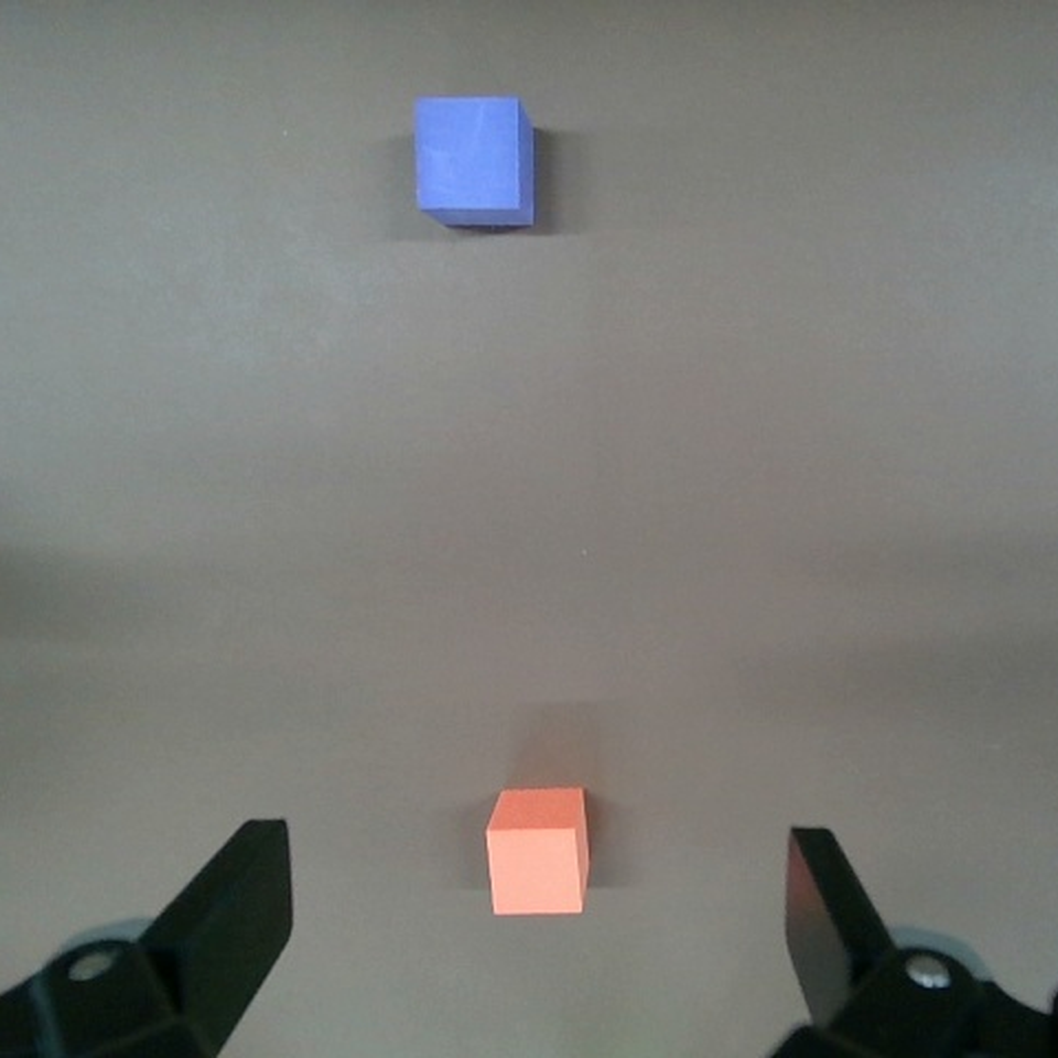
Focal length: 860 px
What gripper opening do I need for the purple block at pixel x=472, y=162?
7.0cm

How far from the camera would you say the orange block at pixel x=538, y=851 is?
57.1cm

